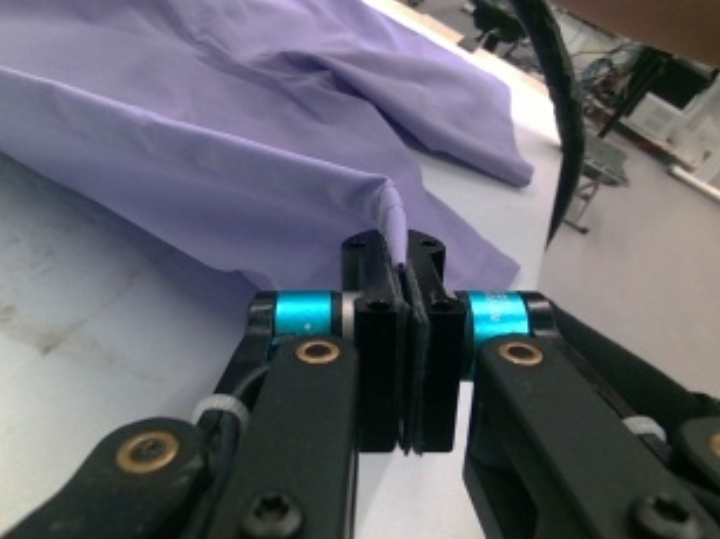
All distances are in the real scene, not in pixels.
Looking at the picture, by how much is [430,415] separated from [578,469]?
0.036 metres

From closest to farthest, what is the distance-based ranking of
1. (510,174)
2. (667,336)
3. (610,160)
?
(510,174), (667,336), (610,160)

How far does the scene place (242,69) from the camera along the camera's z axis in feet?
0.955

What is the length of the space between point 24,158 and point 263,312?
0.468 ft

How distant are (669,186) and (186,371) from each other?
2.634 meters

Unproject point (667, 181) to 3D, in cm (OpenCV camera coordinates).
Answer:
(140.4, -40.3, 236.3)

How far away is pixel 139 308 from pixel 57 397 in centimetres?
3.8

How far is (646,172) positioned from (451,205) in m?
2.439

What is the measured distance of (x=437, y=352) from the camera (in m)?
0.085

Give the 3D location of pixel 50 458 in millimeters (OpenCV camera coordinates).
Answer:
(-78, 48, 125)

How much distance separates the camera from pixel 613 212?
190.9 centimetres

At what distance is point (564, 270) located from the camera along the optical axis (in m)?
1.497

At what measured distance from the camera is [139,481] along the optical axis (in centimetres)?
5.4

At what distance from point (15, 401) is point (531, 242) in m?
0.251

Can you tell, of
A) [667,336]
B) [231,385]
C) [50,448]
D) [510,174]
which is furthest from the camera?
[667,336]

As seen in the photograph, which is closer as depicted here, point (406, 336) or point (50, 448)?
point (406, 336)

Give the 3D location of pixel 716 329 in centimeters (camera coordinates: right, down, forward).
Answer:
(109.0, 18.3, 158.4)

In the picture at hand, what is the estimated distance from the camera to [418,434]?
0.296 ft

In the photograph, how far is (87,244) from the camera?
174mm

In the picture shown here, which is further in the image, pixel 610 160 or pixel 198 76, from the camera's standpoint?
pixel 610 160

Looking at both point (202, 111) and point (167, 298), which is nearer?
point (167, 298)

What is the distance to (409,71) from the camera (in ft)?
1.170

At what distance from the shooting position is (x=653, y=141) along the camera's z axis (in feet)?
8.326
